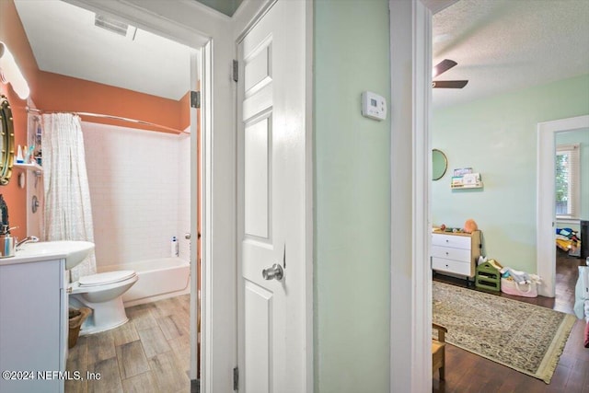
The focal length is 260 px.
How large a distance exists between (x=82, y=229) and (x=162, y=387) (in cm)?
190

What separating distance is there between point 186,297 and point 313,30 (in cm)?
312

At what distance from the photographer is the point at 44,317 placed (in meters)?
1.47

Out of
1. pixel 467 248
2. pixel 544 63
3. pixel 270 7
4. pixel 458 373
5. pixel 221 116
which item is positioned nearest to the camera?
pixel 270 7

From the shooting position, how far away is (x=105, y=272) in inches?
110

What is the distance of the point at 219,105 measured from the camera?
1.29 meters

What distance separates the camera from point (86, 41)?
225cm

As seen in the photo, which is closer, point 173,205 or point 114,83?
point 114,83

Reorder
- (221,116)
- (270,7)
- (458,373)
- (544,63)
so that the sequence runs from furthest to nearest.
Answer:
1. (544,63)
2. (458,373)
3. (221,116)
4. (270,7)

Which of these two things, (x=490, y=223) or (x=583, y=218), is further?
(x=583, y=218)

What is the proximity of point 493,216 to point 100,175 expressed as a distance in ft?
16.3

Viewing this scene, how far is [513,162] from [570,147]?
3.02 m

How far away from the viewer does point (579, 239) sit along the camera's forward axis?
16.1 feet

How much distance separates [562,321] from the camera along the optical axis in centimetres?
242

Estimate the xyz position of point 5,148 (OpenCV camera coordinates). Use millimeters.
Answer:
(-1853, -306, 1682)

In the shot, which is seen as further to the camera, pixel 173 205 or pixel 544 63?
pixel 173 205

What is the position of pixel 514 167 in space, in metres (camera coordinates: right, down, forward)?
(2.75, -0.36, 3.28)

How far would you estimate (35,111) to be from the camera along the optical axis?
2441 mm

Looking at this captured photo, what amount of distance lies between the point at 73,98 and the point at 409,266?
3.69m

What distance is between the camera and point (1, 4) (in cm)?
155

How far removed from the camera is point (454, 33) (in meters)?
2.13

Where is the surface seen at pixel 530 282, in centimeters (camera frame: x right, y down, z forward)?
(273, 99, 304)

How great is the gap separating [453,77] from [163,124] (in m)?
3.58
